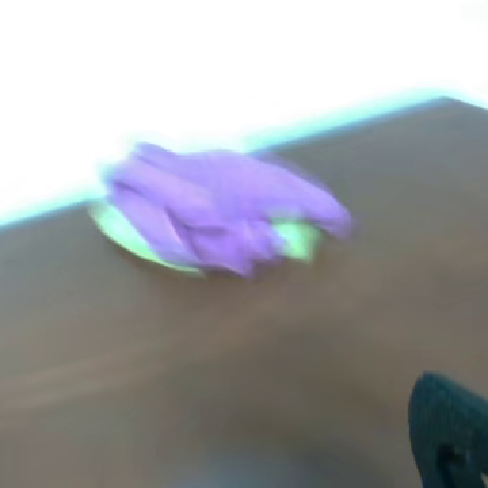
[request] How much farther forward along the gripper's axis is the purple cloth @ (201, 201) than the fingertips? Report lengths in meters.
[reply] 0.329m
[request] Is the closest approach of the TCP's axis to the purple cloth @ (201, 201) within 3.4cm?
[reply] no
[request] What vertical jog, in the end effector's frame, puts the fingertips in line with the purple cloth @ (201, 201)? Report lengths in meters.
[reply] down 0.069m
